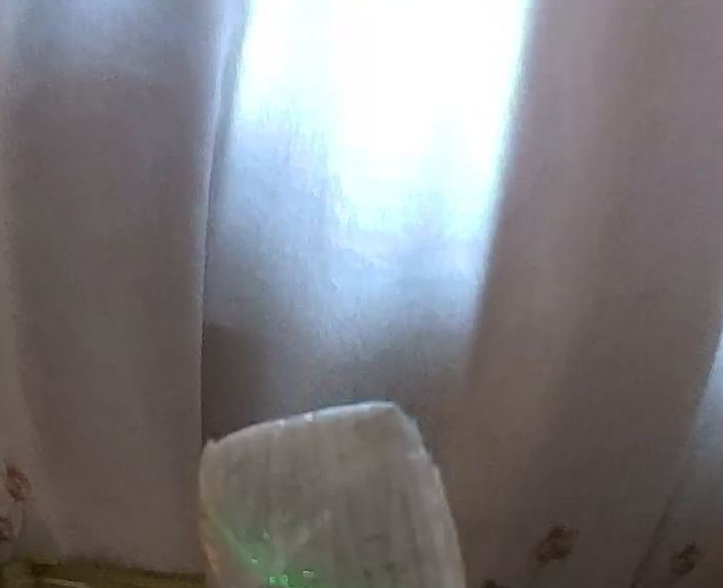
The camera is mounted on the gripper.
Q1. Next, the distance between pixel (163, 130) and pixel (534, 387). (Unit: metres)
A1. 0.154 meters.

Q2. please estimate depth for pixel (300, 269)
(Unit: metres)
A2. 0.215 meters.

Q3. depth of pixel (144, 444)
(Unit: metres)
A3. 0.225 meters.

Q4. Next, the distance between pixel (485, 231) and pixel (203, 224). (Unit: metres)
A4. 0.094 meters.

